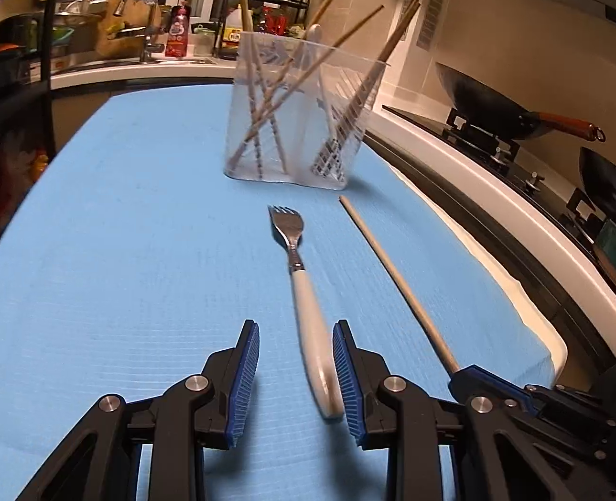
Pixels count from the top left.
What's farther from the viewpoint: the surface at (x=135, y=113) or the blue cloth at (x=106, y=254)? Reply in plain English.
The surface at (x=135, y=113) is deeper.

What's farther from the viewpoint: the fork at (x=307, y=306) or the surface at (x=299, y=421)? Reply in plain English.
The fork at (x=307, y=306) is deeper.

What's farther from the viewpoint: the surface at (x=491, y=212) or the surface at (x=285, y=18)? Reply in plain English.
The surface at (x=285, y=18) is deeper.

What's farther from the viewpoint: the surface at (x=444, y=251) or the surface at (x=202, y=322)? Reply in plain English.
The surface at (x=444, y=251) is deeper.

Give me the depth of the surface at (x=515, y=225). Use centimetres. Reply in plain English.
32.5 cm or so.

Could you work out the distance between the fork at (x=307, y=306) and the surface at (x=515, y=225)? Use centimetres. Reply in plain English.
Just about 32.6 cm.

